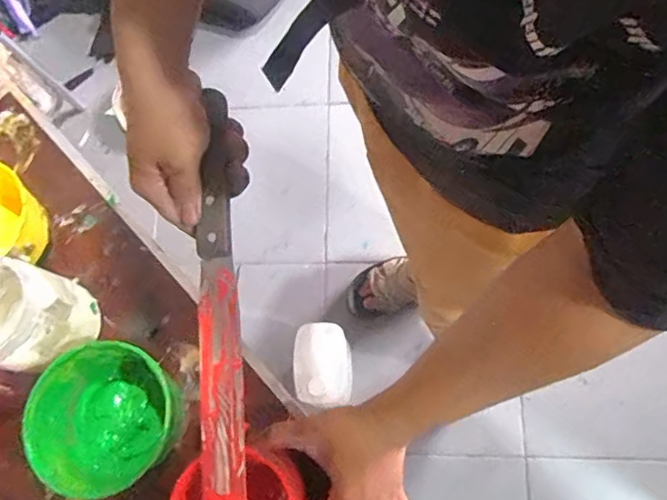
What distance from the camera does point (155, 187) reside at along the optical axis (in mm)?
366

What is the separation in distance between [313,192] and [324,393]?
20.79 inches

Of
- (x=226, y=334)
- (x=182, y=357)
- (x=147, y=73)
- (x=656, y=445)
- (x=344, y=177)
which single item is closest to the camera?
(x=147, y=73)

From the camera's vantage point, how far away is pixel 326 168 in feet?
4.17

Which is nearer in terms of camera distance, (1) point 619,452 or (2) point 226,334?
(2) point 226,334

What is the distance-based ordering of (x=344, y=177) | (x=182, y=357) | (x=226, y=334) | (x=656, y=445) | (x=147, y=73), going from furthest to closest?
(x=344, y=177) → (x=656, y=445) → (x=182, y=357) → (x=226, y=334) → (x=147, y=73)

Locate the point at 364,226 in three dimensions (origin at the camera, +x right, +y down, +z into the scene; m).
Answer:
(0.070, -0.053, 1.235)

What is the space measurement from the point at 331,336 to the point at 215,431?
1.837 ft

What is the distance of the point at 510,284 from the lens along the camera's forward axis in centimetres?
32.1

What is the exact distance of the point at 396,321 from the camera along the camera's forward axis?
3.733 feet

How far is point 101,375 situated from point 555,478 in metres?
0.91

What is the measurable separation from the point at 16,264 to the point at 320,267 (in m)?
0.83

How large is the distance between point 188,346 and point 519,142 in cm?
31.8

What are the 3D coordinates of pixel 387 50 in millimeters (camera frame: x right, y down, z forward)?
(37, -135, 369)

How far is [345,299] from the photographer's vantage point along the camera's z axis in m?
1.16

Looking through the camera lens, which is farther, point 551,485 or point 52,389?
point 551,485

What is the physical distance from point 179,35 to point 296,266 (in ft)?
2.86

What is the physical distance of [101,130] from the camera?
4.452ft

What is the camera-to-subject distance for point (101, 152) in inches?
53.15

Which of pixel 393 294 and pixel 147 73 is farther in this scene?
pixel 393 294

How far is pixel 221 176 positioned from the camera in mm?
381

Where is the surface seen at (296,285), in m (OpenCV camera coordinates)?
(-0.081, 0.080, 1.196)

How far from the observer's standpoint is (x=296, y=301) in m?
1.18
